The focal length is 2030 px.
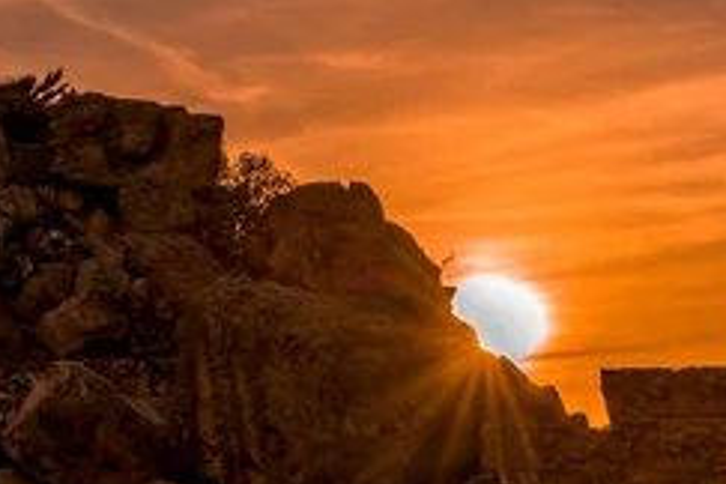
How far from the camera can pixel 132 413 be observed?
13508mm

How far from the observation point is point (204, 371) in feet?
43.1

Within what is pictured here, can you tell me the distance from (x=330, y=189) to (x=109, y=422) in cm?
904

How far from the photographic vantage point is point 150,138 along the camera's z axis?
25.0m

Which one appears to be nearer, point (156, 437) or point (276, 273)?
point (156, 437)

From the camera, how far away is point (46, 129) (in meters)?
25.2

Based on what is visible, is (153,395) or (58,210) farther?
(58,210)

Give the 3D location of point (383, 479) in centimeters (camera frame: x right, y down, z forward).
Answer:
(12, 141, 1230)

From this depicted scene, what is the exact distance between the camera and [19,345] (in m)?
20.2

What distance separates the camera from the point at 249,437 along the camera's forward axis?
42.0ft

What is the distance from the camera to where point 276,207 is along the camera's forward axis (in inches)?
870

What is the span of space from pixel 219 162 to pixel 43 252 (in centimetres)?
401

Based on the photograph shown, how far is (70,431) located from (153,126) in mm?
12108

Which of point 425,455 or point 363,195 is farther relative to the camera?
point 363,195

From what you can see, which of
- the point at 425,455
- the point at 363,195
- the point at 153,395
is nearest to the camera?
the point at 425,455

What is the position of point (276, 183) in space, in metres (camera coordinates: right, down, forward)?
(-1.23, -0.82, 28.85)

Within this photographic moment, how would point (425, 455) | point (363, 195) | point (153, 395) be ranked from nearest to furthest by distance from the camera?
point (425, 455) → point (153, 395) → point (363, 195)

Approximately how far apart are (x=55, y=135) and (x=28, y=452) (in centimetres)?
1195

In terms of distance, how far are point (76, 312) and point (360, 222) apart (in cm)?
339

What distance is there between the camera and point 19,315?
21183 mm

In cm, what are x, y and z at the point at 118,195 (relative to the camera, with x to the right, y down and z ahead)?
(-291, -55, 2408)

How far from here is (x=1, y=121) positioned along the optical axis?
25.1 metres

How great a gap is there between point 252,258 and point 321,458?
38.5 feet
